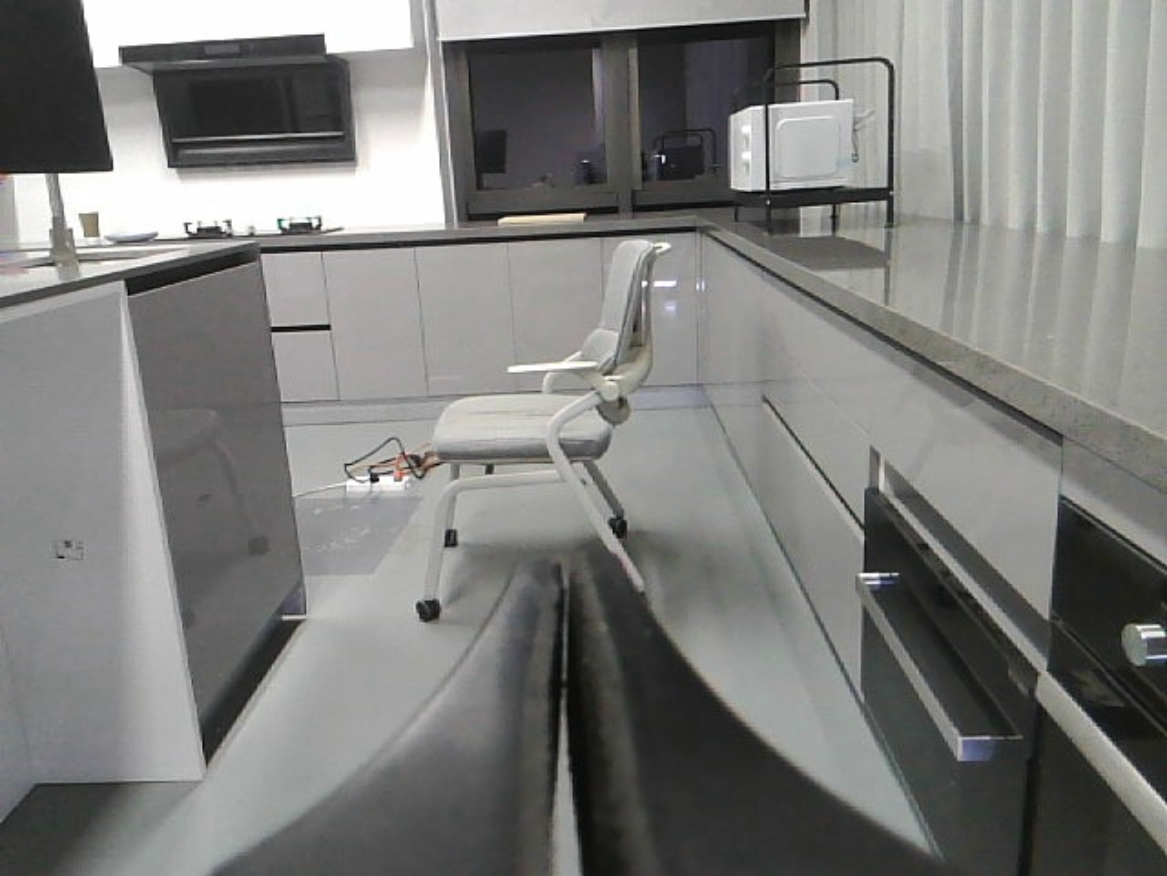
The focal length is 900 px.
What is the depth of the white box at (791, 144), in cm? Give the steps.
Physical size: about 23.5 cm
Opposite edges: (789, 104), (794, 188)
Apparent size = sqrt((794 - 789)^2 + (188 - 104)^2) = 84 px
Distance from the camera = focal length * physical size / apparent size = 900 * 23.5 / 84 = 251.8 cm
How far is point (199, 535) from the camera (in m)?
1.683
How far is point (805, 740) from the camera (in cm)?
165.5
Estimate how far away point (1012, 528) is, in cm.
91.7
